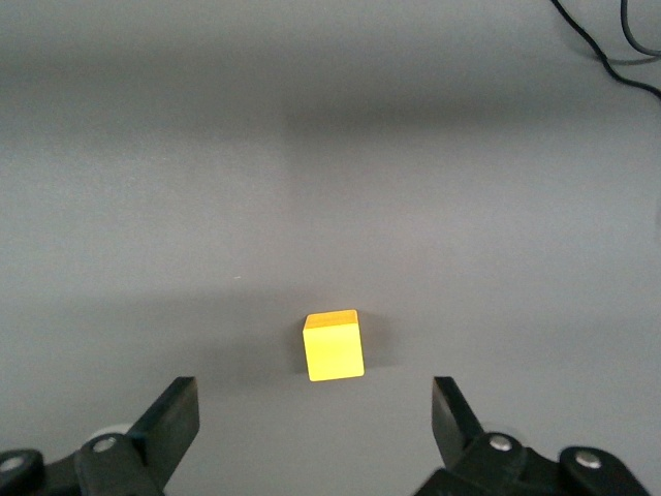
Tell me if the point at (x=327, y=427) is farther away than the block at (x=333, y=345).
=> yes
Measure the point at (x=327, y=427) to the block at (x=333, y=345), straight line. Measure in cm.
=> The 3D distance between the point at (x=327, y=427) and the block at (x=333, y=345) comes to 11.9 centimeters.
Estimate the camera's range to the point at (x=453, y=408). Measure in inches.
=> The z-distance from the camera to the point at (x=453, y=408) is 4.9 inches.
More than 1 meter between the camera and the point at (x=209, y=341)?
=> no
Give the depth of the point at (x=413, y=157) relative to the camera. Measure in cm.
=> Seen from the camera, the point at (x=413, y=157) lies at a depth of 38.8 centimeters.
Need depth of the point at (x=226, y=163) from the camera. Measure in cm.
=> The point at (x=226, y=163) is at a depth of 39.2 centimeters.
